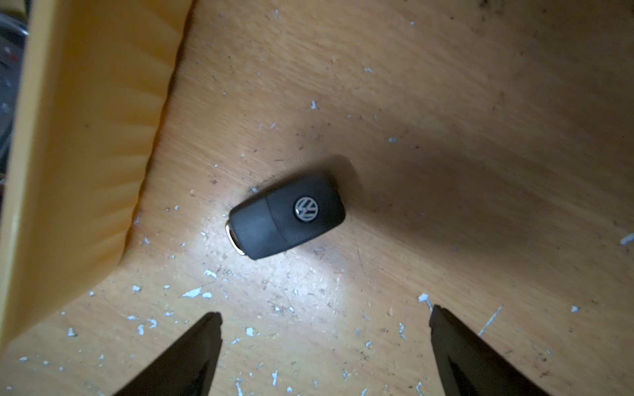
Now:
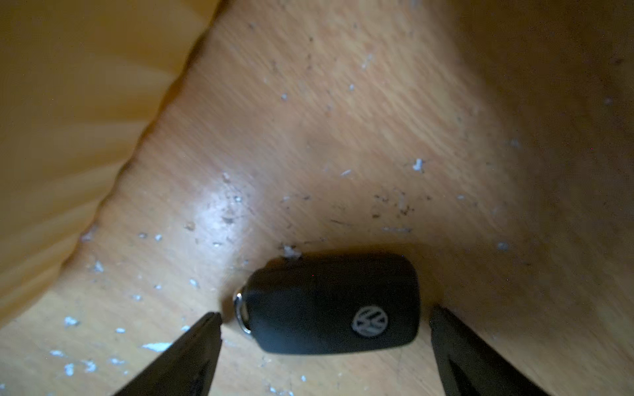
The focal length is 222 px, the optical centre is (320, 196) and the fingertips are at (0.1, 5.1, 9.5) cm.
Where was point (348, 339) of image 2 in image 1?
[297, 227]
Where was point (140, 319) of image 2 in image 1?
[177, 273]
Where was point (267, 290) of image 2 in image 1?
[240, 210]
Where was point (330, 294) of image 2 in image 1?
[276, 198]
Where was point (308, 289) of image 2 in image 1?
[262, 201]
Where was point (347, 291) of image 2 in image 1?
[285, 193]
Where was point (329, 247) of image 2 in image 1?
[278, 179]
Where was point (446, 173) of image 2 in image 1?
[333, 104]
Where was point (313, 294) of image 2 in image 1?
[266, 203]
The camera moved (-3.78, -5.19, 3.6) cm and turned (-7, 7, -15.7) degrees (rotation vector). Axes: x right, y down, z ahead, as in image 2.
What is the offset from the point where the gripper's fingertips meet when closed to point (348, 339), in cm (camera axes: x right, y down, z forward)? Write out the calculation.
Same point in image 1: (297, 227)
Lens distortion: small
Without the rotation = (297, 227) rotated by (7, -7, 15.7) degrees = (266, 189)
Shift in y = 189 - 339 = -150 px
Pixels from centre = 189 - 196 = -7 px
Depth = (focal length * move down - pixels from centre * move ahead) / shift = (222 * (-5.19) - (-7) * 3.6) / (-150) = (-1152.18 - (-25.2)) / (-150) = -1126.98 / (-150) = 7.5 cm
Right of the camera ~ 0.9 cm
Down from the camera ~ 4.5 cm
From the fingertips = (right, down, depth) - fingertips = (0.9, 4.5, 7.5) - (0.1, 5.1, 9.5) = (0.8, -0.6, -2.0) cm
Between the fingers? maybe
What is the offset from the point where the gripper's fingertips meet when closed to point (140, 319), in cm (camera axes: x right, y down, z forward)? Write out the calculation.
Same point in image 1: (177, 273)
Lens distortion: small
Without the rotation = (177, 273) rotated by (7, -7, 15.7) degrees = (126, 202)
Shift in y = 202 - 319 = -117 px
Pixels from centre = 202 - 196 = 6 px
Depth = (focal length * move down - pixels from centre * move ahead) / shift = (222 * (-5.19) - 6 * 3.6) / (-117) = (-1152.18 - 21.6) / (-117) = -1173.78 / (-117) = 10.0 cm
Right of the camera ~ -8.2 cm
Down from the camera ~ 5.2 cm
From the fingertips = (right, down, depth) - fingertips = (-8.2, 5.2, 10.0) - (0.1, 5.1, 9.5) = (-8.3, 0.1, 0.5) cm
Between the fingers? no
